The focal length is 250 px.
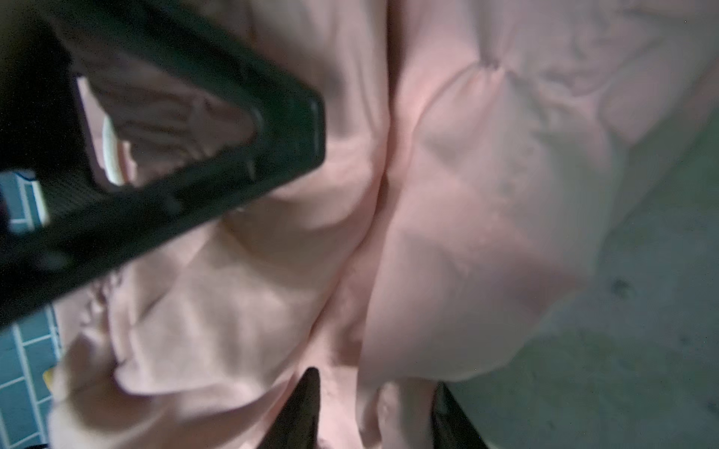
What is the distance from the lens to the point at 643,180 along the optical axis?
66 millimetres

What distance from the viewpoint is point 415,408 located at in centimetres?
8.7

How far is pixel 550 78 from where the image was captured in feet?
0.204

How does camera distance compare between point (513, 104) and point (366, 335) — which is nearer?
point (513, 104)

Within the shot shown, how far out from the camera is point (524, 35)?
6.1 cm

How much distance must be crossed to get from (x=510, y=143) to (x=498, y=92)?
1.3cm

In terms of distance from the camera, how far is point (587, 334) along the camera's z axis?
0.077 m

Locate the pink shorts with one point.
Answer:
(486,195)

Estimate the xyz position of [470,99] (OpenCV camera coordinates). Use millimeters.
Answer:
(28, -33, 68)

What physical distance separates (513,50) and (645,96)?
33mm

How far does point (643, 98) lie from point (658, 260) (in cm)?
3.9

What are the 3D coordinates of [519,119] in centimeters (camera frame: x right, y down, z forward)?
(4.0, -2.7, 6.5)

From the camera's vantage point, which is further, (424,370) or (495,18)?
(424,370)

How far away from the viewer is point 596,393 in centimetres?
7.7

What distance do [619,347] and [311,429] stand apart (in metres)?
0.091

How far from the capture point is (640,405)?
72 millimetres

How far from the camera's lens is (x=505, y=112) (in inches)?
2.58

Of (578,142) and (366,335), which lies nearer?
(578,142)
